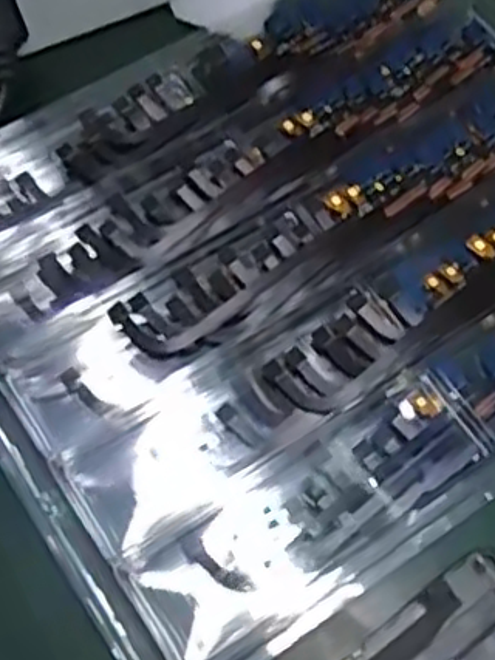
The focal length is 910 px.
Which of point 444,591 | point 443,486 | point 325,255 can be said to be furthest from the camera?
point 325,255

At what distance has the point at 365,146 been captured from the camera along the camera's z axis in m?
0.356

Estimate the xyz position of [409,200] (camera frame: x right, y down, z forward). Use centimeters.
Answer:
(6.2, -5.0, 34.6)

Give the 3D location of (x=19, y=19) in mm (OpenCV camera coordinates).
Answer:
(-95, -130, 391)

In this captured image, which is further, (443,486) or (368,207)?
(368,207)

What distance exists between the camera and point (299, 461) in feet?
0.993

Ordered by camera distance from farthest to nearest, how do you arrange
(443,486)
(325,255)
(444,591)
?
(325,255) > (443,486) > (444,591)

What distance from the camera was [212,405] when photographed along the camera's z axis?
1.043 feet

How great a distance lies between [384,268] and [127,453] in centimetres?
11.4

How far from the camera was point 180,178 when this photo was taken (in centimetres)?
35.6

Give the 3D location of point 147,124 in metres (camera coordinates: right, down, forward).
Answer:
(-0.039, -0.082, 0.366)

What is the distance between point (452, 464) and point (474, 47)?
0.185m

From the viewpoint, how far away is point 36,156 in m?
0.371

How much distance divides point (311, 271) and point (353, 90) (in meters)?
0.090

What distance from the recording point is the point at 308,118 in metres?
0.365

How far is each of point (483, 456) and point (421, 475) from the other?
0.074ft

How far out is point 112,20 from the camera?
0.419 m

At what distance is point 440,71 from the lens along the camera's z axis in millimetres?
375

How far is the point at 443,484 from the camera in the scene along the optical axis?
302 millimetres

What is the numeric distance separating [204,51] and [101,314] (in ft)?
0.413

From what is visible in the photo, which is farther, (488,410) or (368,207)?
(368,207)

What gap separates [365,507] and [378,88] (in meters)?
0.177

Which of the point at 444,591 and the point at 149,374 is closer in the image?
the point at 444,591
